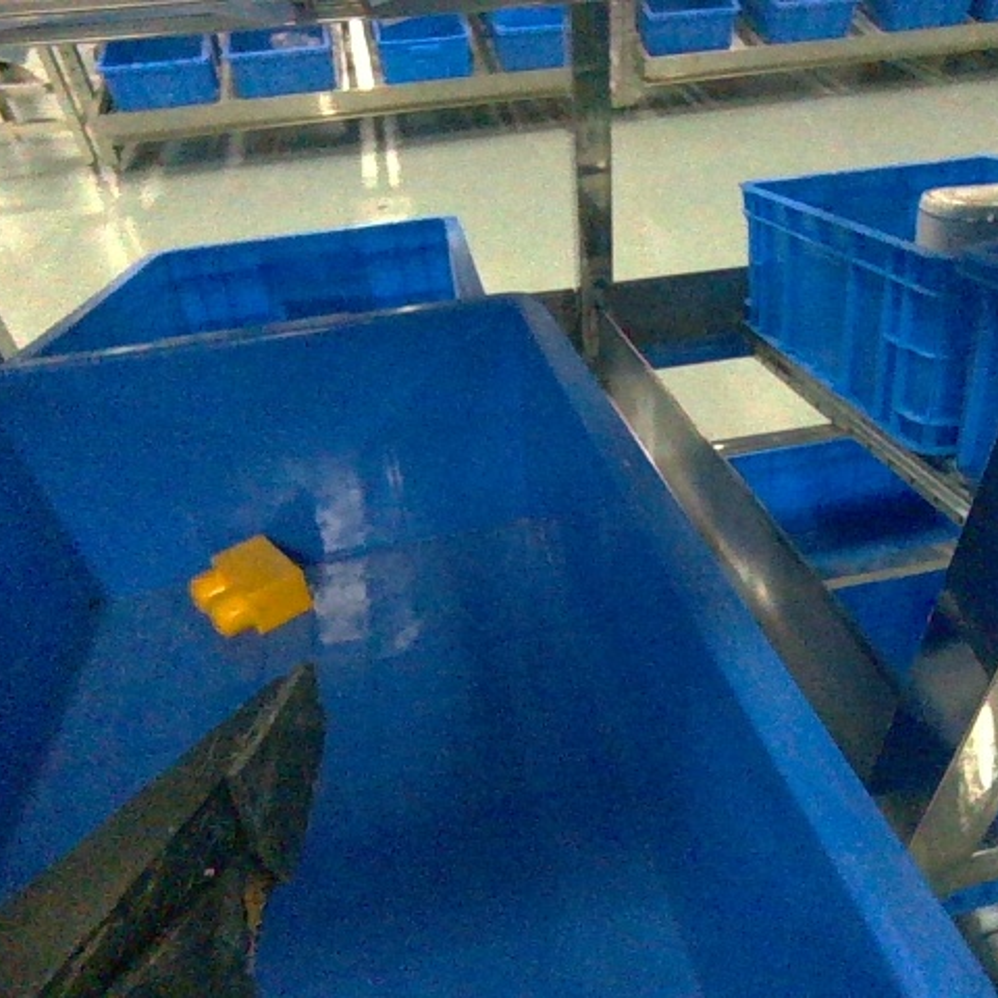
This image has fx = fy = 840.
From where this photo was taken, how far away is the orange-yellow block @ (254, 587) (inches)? 20.4
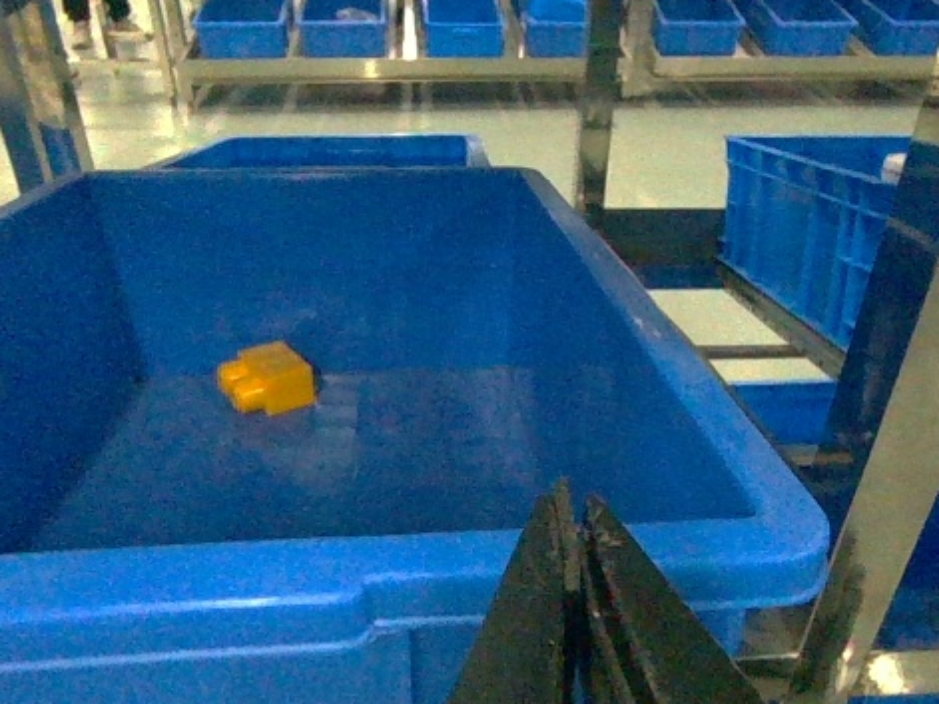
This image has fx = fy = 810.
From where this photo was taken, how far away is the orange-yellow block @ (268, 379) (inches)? 23.1
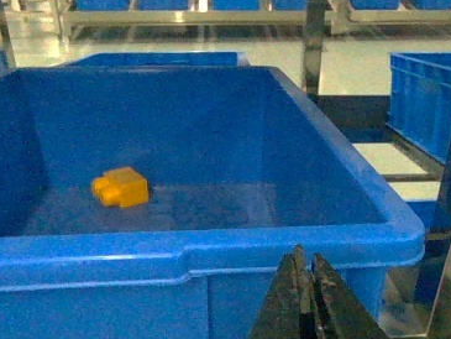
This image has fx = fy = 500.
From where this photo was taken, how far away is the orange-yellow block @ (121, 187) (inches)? 24.6
